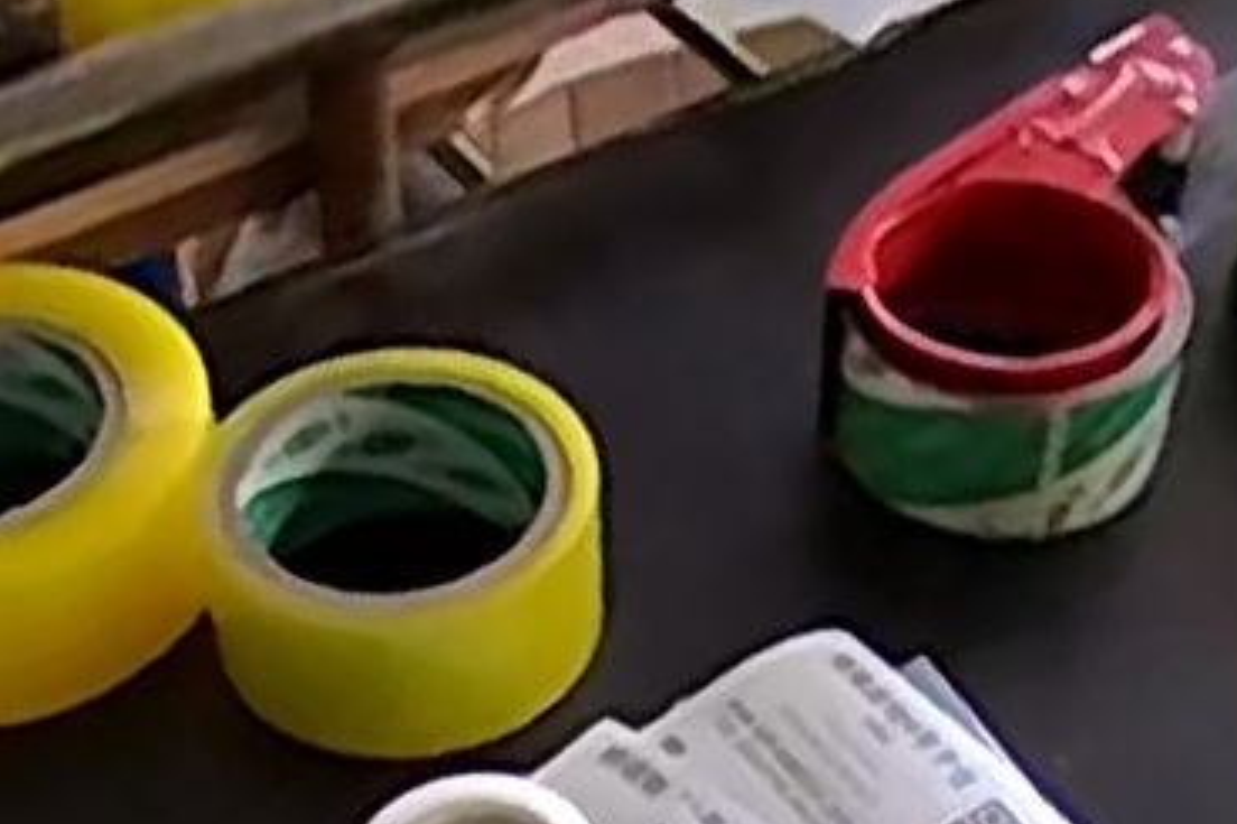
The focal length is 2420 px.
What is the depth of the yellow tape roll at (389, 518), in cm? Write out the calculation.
Opposite edges: (400, 344), (400, 762)
Actual span ≈ 10.3 cm
Span in the image = 762 − 344 = 418 px
Depth = focal length × actual span / span in the image = 2420 × 10.3 / 418 = 59.6 cm
